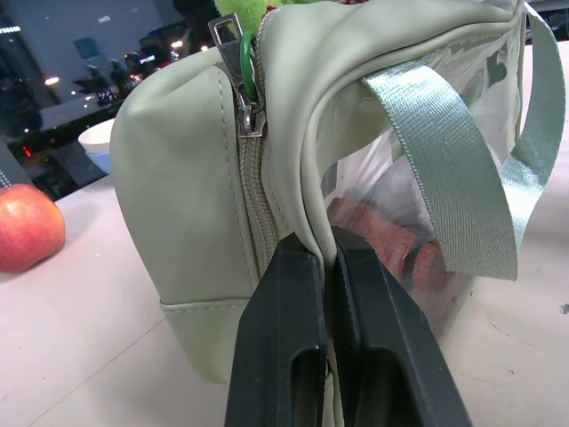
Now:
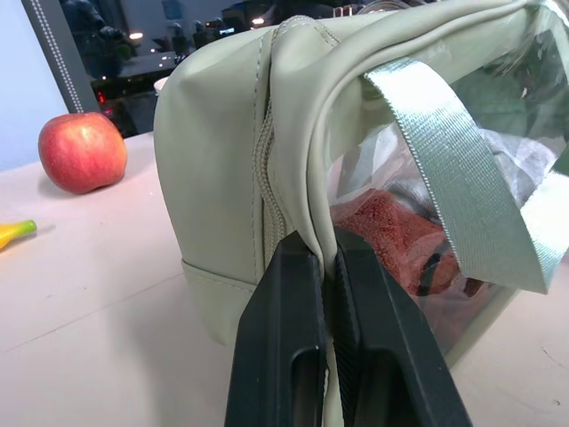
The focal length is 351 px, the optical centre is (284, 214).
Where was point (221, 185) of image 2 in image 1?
[151, 260]
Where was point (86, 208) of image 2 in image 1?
[30, 286]
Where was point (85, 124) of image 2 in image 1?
[9, 199]
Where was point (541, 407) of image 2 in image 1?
[499, 381]
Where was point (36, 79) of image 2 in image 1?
out of view
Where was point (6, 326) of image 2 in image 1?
out of view
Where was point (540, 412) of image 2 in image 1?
[499, 386]
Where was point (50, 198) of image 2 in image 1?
out of view
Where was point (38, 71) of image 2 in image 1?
out of view
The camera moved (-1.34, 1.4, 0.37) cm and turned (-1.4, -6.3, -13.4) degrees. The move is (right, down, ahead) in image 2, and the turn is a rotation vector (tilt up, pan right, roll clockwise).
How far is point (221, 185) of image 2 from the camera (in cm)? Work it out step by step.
Same point in image 1: (151, 260)
Lens distortion: small
Corrected for the turn = (151, 260) rotated by (1.4, 6.3, 13.4) degrees = (188, 223)
Parallax in y = 223 - 185 = 38 px
Pixels from centre = 223 - 214 = 9 px
Depth = (focal length * move down - pixels from centre * move ahead) / parallax = (351 * 1.4 - 9 * 0.37) / 38 = (491.4 - 3.33) / 38 = 488.07 / 38 = 12.8 cm
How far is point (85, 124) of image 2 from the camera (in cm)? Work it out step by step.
Same point in image 1: (9, 199)
Lens distortion: too large to triangulate
Depth: about 37.7 cm
